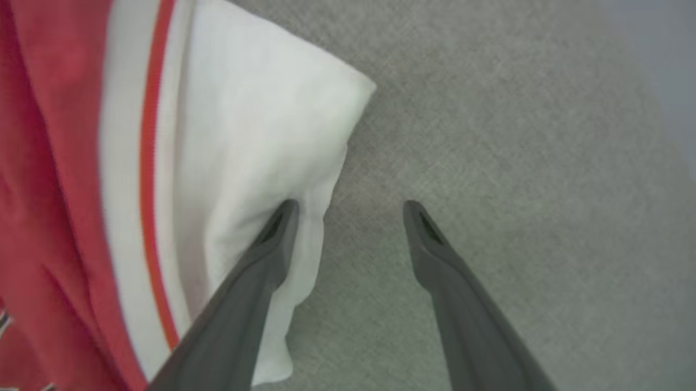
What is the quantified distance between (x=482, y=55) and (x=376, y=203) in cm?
8.2

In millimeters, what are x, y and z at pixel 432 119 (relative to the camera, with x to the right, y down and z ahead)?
(38, -33, 116)

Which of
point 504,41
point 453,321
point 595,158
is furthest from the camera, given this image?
point 595,158

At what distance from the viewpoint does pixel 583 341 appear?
161 millimetres

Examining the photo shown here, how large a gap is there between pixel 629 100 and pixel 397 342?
0.184 metres

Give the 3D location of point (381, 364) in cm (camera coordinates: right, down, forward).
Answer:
(1.8, 8.9, 13.5)

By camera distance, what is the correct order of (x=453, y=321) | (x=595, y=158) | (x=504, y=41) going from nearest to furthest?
(x=453, y=321) → (x=504, y=41) → (x=595, y=158)

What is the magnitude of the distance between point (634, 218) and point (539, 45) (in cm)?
12.4

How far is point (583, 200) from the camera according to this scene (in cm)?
14.1

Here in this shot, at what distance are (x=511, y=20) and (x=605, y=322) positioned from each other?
0.193 meters

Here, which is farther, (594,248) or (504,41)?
(594,248)

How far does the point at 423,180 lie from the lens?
12.0cm

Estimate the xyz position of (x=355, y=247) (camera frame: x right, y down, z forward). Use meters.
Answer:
(0.004, 0.025, 0.120)

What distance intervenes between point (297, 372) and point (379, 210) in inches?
3.57

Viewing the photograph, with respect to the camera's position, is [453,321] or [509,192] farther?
[509,192]

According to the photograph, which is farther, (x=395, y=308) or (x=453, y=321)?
(x=395, y=308)

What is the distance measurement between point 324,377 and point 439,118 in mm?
138

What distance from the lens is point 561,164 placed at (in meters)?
0.134

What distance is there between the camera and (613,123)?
138 millimetres

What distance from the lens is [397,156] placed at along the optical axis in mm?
116

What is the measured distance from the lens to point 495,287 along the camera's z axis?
13.8 centimetres

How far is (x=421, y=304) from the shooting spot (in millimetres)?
131

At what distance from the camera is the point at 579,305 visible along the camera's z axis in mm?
154
